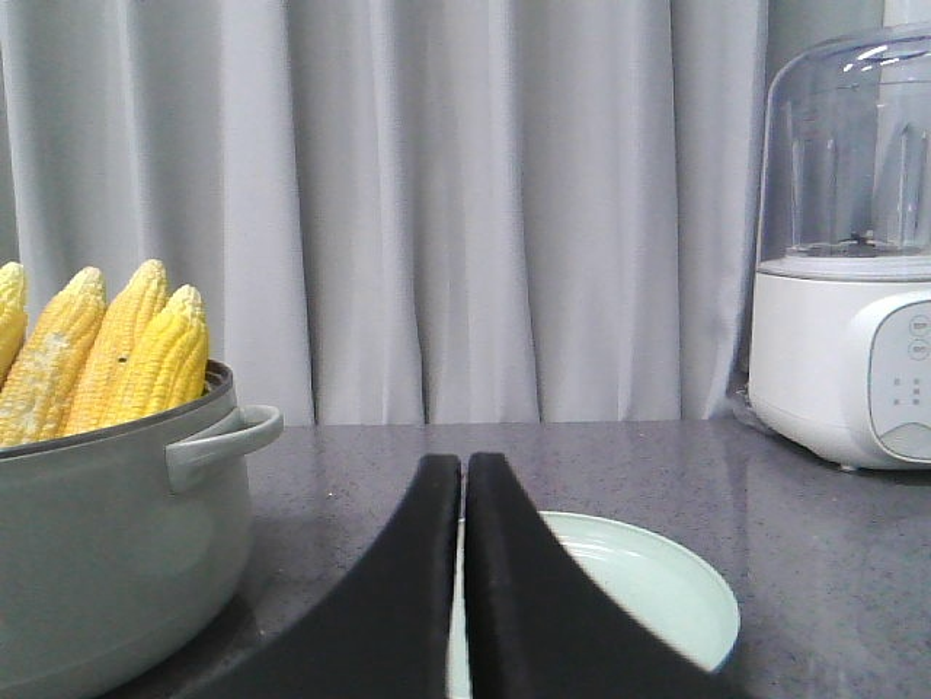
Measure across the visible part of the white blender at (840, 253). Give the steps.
Actual span ≈ 36.0 cm
Edges: (840, 40), (840, 463)
Apparent span = 463 - 40 = 423 px
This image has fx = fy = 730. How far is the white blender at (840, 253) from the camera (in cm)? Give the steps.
Depth = focal length * actual span / apparent span = 730 * 36.0 / 423 = 62.1 cm
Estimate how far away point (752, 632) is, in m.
0.40
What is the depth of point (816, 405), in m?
0.62
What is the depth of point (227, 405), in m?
0.40
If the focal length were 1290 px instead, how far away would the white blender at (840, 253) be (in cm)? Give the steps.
Depth = focal length * actual span / apparent span = 1290 * 36.0 / 423 = 109.8 cm
